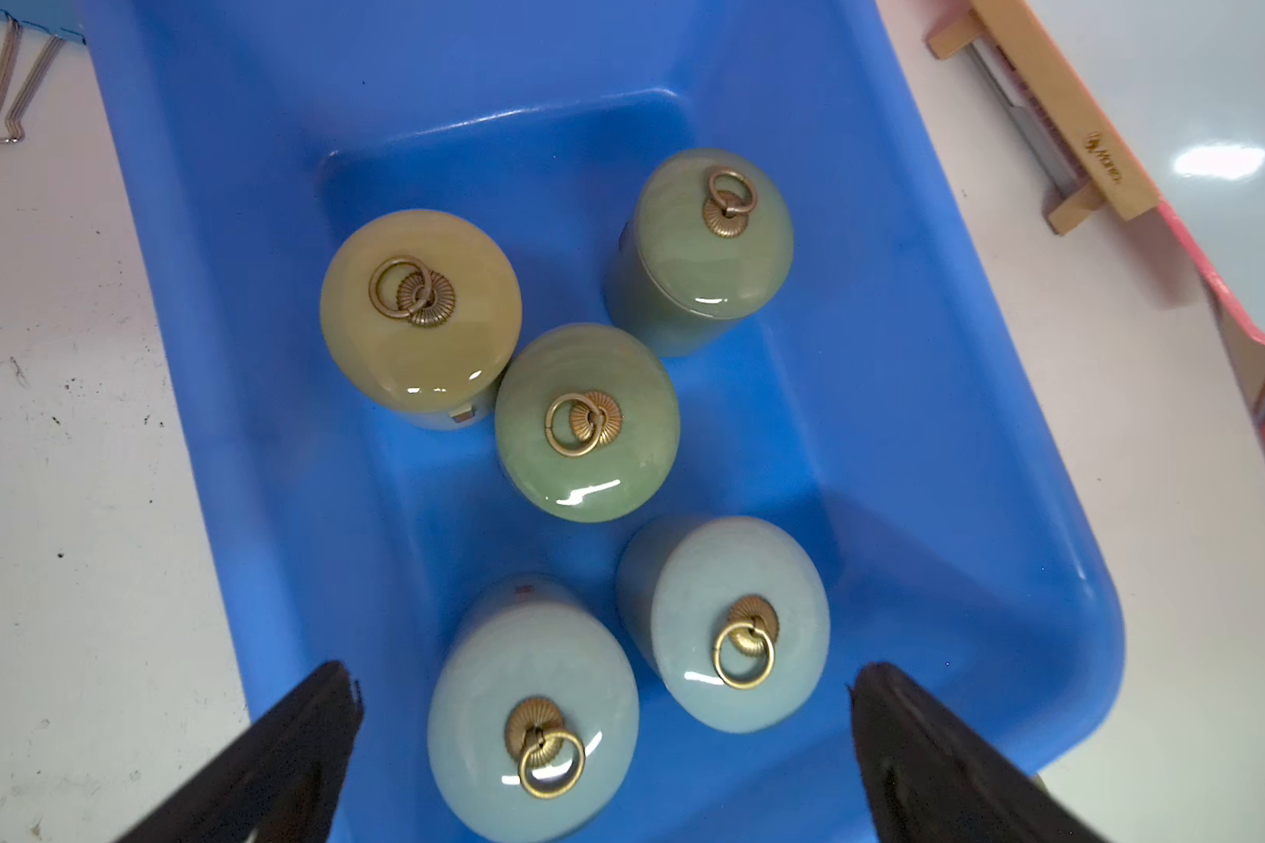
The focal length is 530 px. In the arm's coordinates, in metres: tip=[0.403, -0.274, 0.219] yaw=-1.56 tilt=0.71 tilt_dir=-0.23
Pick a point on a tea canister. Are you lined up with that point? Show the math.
Tea canister: pixel (419, 310)
Spot straight below the gripper: (542, 599)
Error right in the picture ≈ -0.051 m
Error up in the picture ≈ 0.104 m
Picture right, in the arm's axes = (cos(yaw), sin(yaw)) = (cos(-1.56), sin(-1.56)) = (0.011, -1.000)
Picture up, in the arm's axes = (-sin(yaw), cos(yaw)) = (1.000, 0.011)
Move = error right × picture right + error up × picture up = -0.051 × (0.011, -1.000) + 0.104 × (1.000, 0.011) = (0.103, 0.052) m
Goal = tip + move = (0.403, -0.274) + (0.103, 0.052) = (0.506, -0.222) m
Distance to move = √(0.103² + 0.052²) = 0.115 m
Lined up (within 0.02 m)? 0.115 ≥ 0.02, so no
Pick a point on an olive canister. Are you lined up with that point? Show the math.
Olive canister: pixel (586, 408)
Spot straight below the gripper: (542, 599)
Error right in the picture ≈ 0.015 m
Error up in the picture ≈ 0.070 m
Picture right, in the arm's axes = (cos(yaw), sin(yaw)) = (cos(-1.56), sin(-1.56)) = (0.011, -1.000)
Picture up, in the arm's axes = (-sin(yaw), cos(yaw)) = (1.000, 0.011)
Move = error right × picture right + error up × picture up = 0.015 × (0.011, -1.000) + 0.070 × (1.000, 0.011) = (0.070, -0.014) m
Goal = tip + move = (0.403, -0.274) + (0.070, -0.014) = (0.473, -0.288) m
Distance to move = √(0.070² + (-0.014)²) = 0.071 m
Lined up (within 0.02 m)? 0.071 ≥ 0.02, so no
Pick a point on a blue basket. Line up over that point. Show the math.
Blue basket: pixel (335, 78)
Spot straight below the gripper: (542, 599)
Error right in the picture ≈ -0.107 m
Error up in the picture ≈ 0.237 m
Picture right, in the arm's axes = (cos(yaw), sin(yaw)) = (cos(-1.56), sin(-1.56)) = (0.011, -1.000)
Picture up, in the arm's axes = (-sin(yaw), cos(yaw)) = (1.000, 0.011)
Move = error right × picture right + error up × picture up = -0.107 × (0.011, -1.000) + 0.237 × (1.000, 0.011) = (0.236, 0.110) m
Goal = tip + move = (0.403, -0.274) + (0.236, 0.110) = (0.639, -0.164) m
Distance to move = √(0.236² + 0.110²) = 0.260 m
Lined up before moving (within 0.02 m)? 0.260 ≥ 0.02, so no
